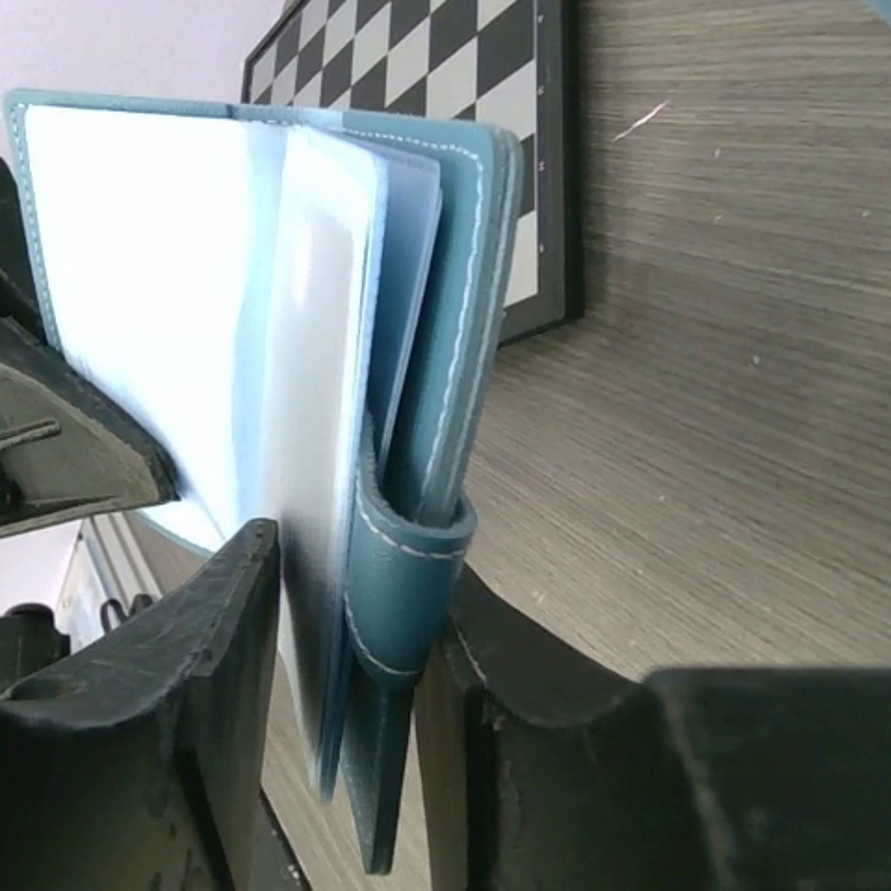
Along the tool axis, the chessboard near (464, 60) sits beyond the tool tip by 0.296 m.
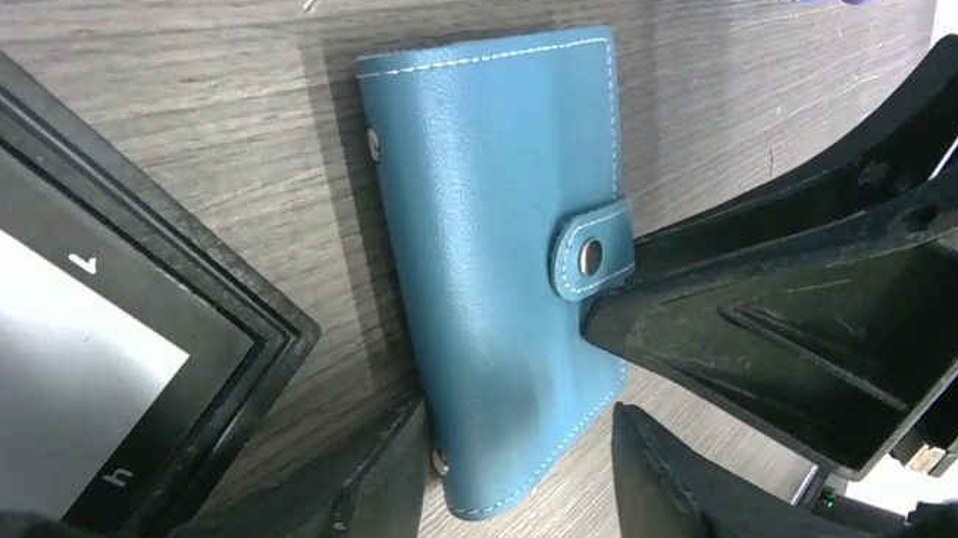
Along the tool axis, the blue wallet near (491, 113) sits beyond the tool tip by 0.031 m.
